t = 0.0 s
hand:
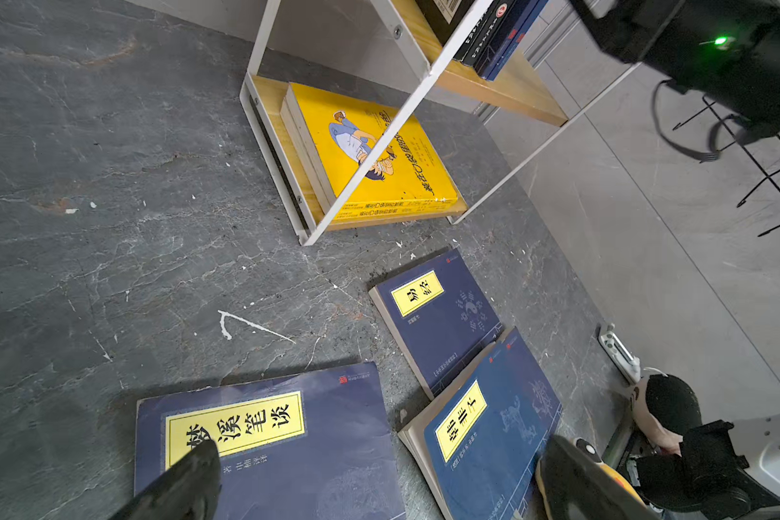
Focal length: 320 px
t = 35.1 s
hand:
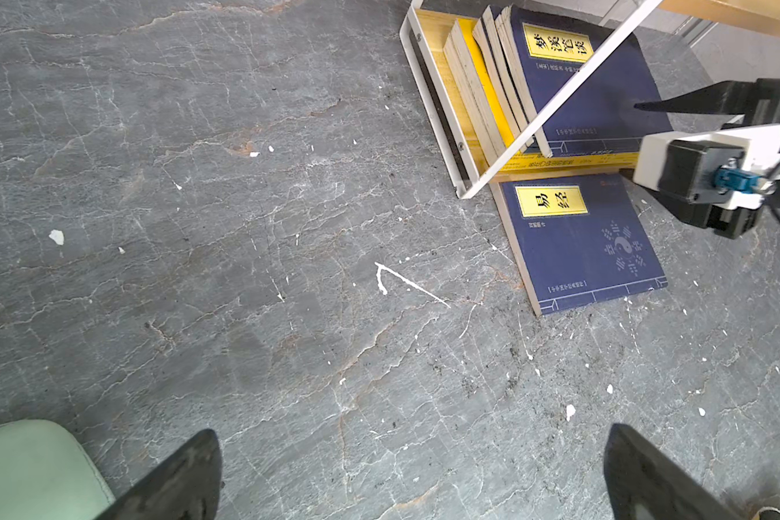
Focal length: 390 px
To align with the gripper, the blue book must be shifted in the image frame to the left.
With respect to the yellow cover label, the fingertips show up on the left side of the frame.
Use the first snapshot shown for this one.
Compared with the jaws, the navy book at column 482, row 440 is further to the right in the image.
